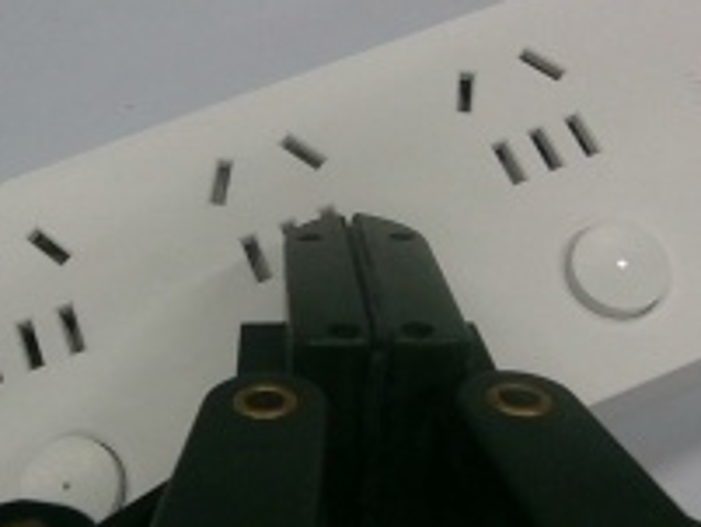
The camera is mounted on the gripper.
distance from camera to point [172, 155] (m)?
0.120
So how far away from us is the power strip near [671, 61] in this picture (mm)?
129
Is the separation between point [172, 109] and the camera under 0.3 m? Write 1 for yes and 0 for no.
1
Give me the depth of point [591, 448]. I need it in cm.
6.9
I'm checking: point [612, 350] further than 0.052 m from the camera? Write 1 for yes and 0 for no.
1
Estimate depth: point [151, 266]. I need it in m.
0.112
